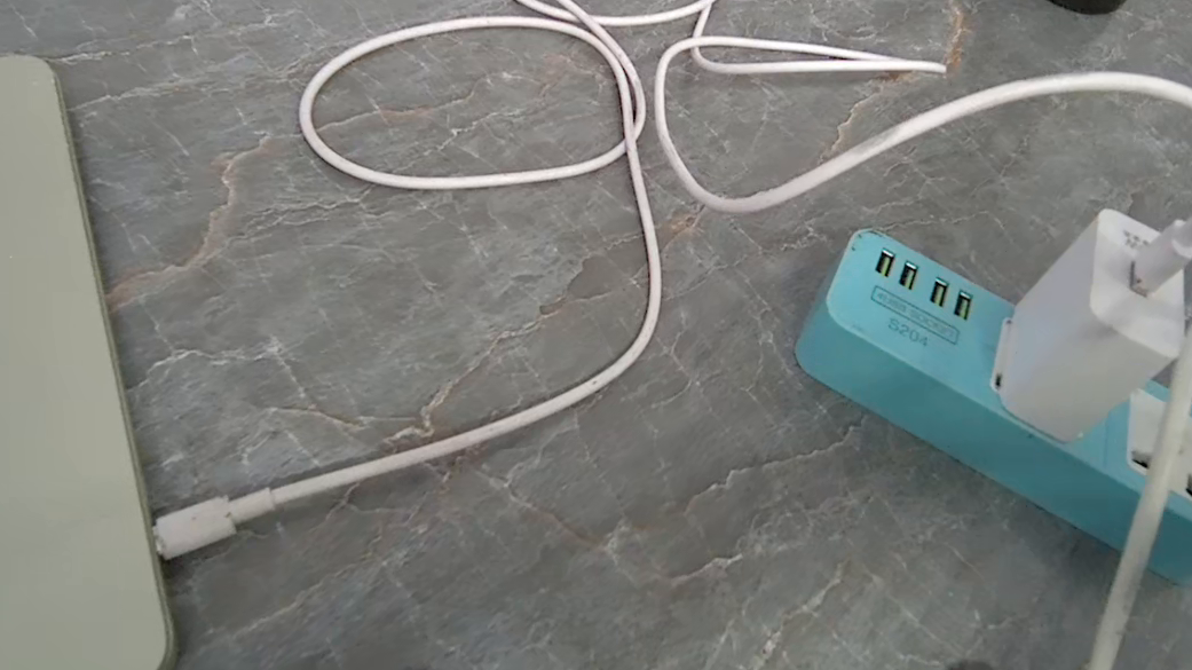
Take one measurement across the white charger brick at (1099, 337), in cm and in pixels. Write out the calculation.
Actual size ≈ 4.4 cm
Endpoints: (1038, 281), (1147, 380)
Apparent size = √((1147 − 1038)² + (380 − 281)²) = 147 px
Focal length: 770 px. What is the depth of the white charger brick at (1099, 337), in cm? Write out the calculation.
Distance from the camera = focal length × actual size ÷ apparent size = 770 × 4.4 ÷ 147 = 23.0 cm
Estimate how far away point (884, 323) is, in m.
0.267
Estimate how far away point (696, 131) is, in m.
0.349
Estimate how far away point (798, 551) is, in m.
0.245
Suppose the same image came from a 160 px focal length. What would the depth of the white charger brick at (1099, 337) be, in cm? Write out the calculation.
Distance from the camera = focal length × actual size ÷ apparent size = 160 × 4.4 ÷ 147 = 4.8 cm
